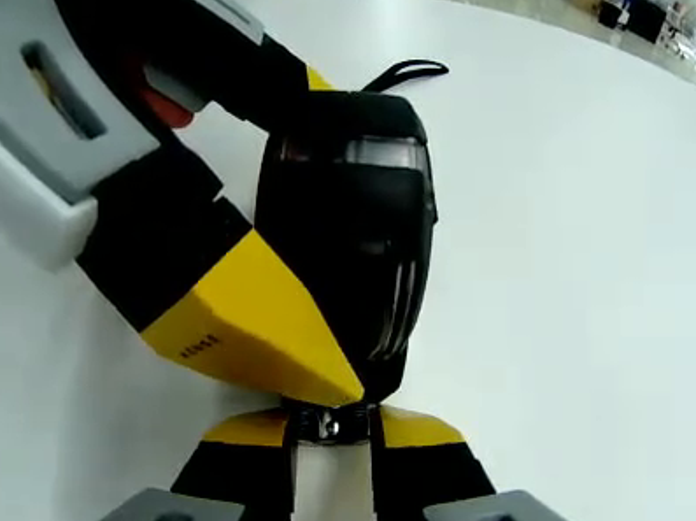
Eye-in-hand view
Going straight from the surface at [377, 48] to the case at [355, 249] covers 266 mm.
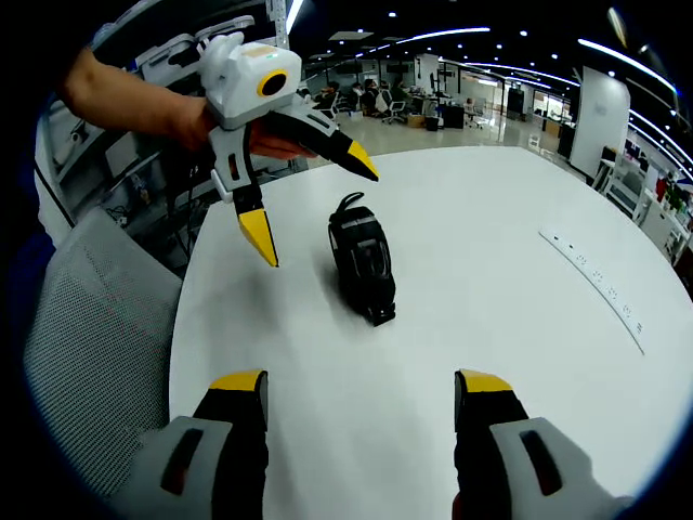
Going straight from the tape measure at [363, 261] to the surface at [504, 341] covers 163 mm.
